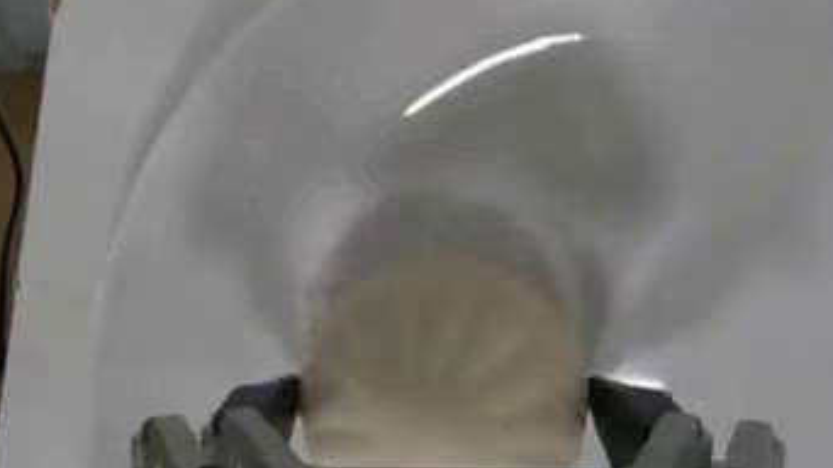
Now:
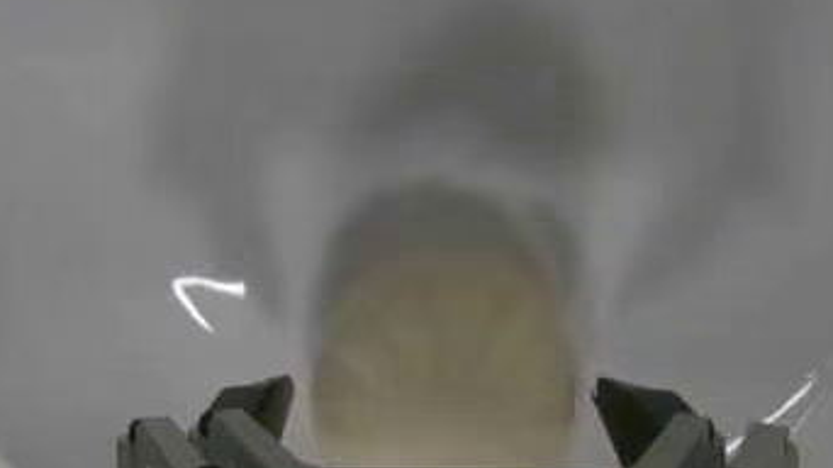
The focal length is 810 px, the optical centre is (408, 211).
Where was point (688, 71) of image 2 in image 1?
out of view
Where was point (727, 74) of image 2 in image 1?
out of view
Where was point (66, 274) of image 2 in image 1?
out of view
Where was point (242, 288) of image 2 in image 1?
out of view
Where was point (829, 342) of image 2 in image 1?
out of view
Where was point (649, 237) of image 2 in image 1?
out of view
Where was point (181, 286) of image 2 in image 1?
out of view
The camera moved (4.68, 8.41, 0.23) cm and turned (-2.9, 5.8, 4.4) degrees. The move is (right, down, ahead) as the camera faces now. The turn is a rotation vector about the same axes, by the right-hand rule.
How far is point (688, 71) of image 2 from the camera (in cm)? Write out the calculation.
In image 1: out of view, so can't triangulate
Depth by eye ≈ 25.2 cm
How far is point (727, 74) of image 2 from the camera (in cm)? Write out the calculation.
In image 1: out of view, so can't triangulate
Depth by eye ≈ 25.2 cm
